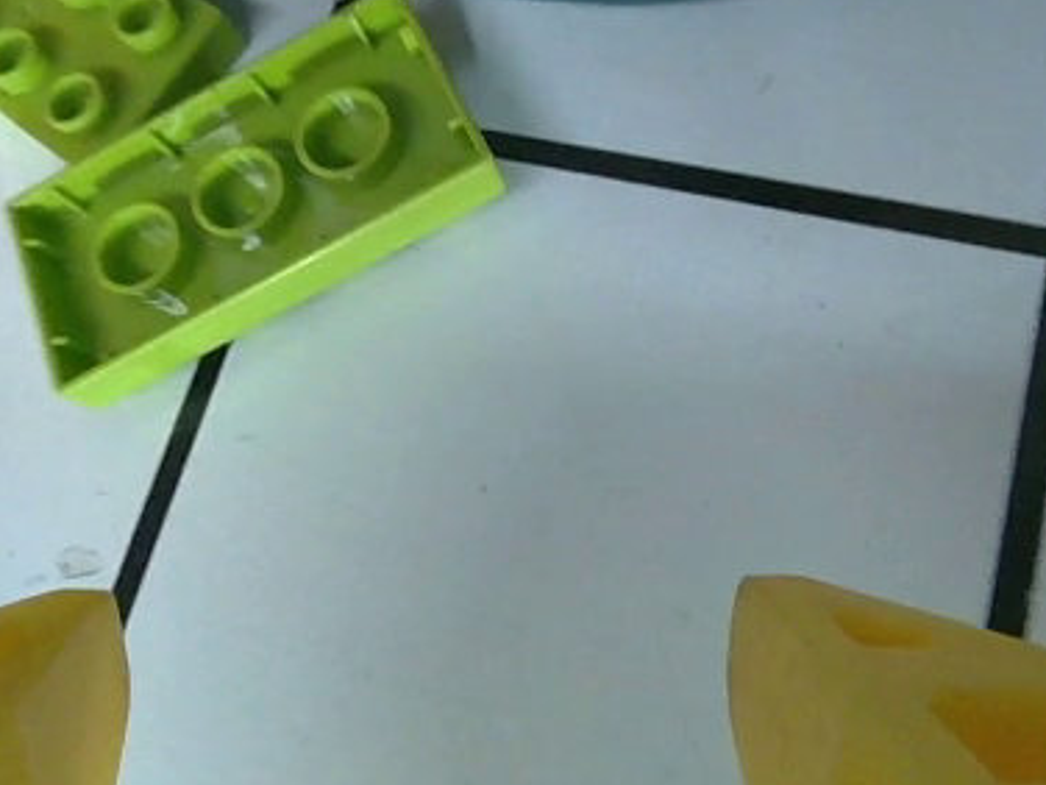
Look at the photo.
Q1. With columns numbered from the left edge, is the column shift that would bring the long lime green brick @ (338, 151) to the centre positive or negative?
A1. Positive.

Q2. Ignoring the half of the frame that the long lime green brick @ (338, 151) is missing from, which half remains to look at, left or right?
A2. Left.

